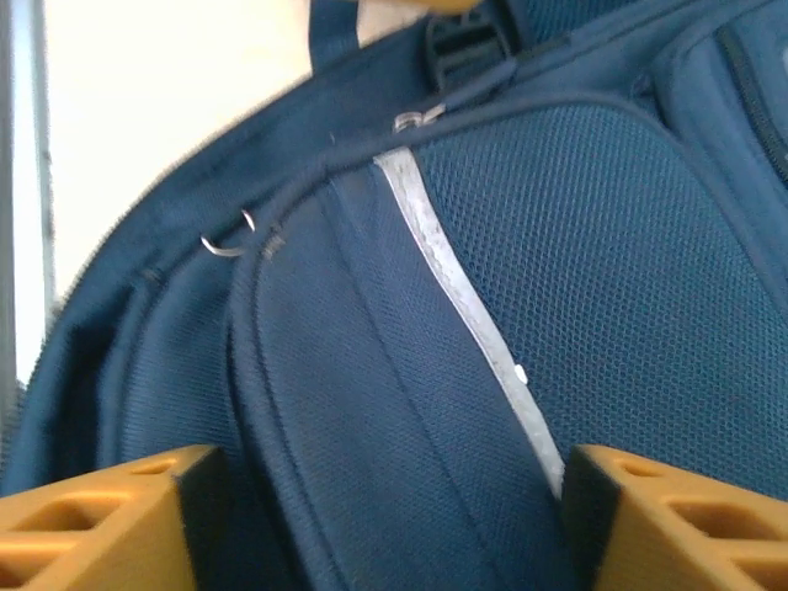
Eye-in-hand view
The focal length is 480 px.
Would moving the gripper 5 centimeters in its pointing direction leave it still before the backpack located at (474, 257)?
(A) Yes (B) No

B

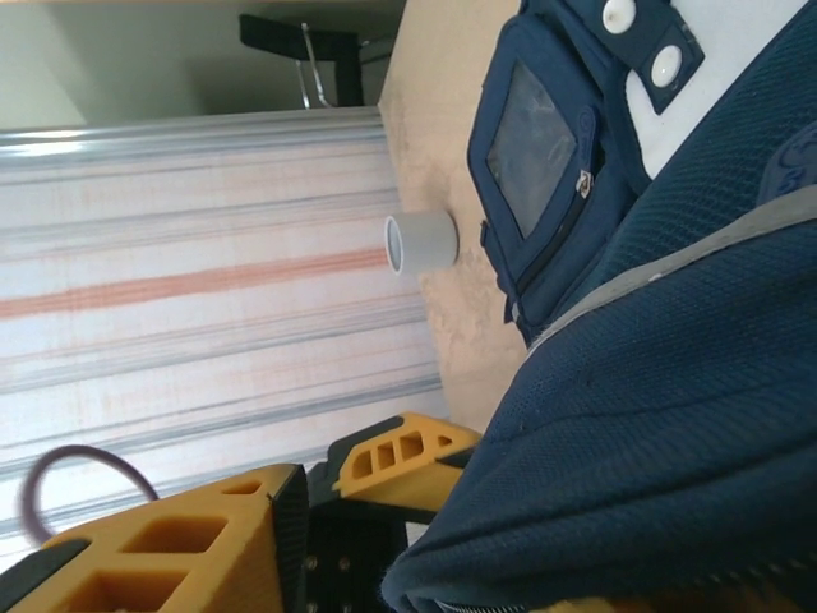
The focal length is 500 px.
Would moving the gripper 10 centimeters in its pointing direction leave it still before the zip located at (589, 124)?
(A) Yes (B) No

A

